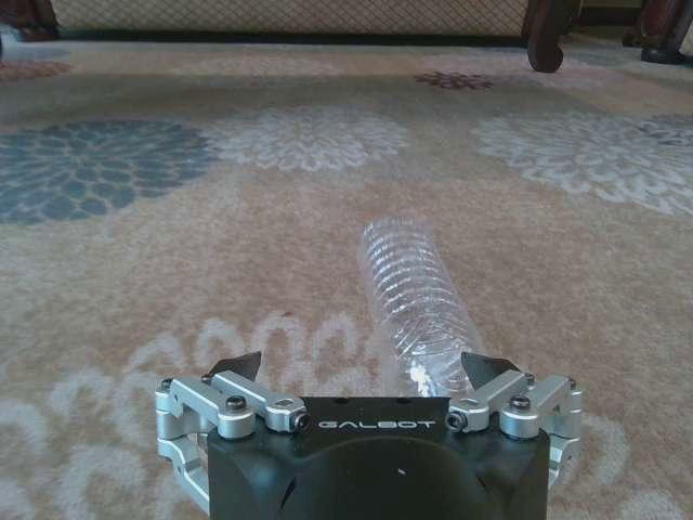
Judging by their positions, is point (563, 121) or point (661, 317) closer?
point (661, 317)

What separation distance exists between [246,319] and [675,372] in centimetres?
30.9

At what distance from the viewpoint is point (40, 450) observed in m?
0.235

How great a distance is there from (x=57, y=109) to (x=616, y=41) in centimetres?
207.1

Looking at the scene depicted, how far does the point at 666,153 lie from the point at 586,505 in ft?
2.140

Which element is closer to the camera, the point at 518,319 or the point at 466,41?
the point at 518,319

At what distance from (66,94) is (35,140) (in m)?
0.292

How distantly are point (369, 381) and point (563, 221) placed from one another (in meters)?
0.320

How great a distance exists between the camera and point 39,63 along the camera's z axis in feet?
3.699

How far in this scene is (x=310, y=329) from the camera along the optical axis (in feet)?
1.047

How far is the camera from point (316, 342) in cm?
30.8

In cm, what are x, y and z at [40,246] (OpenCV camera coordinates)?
(-28.8, -1.6, 40.3)

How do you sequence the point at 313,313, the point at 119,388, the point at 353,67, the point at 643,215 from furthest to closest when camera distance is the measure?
the point at 353,67
the point at 643,215
the point at 313,313
the point at 119,388

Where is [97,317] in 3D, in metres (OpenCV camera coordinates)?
(-0.187, 0.042, 0.324)

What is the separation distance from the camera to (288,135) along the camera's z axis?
68.0 centimetres

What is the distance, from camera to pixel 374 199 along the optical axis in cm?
50.1

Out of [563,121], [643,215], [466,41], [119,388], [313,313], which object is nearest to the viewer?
[119,388]

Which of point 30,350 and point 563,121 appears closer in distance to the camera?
point 30,350

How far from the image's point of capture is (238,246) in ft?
1.350

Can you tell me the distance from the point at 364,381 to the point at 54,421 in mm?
188

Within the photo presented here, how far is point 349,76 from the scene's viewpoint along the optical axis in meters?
1.081

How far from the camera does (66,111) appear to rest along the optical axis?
0.771 m

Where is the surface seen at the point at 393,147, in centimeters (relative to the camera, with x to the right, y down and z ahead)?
(8.0, -17.7, 64.8)
